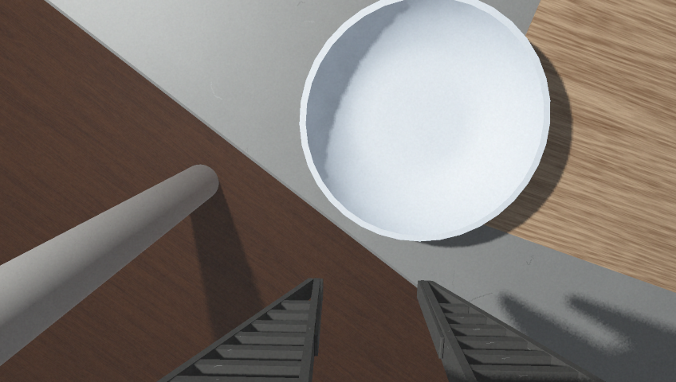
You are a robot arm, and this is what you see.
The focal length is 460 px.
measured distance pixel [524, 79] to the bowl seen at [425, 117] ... 5 centimeters
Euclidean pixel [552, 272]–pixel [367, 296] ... 100 centimeters
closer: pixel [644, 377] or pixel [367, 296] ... Pixel [644, 377]
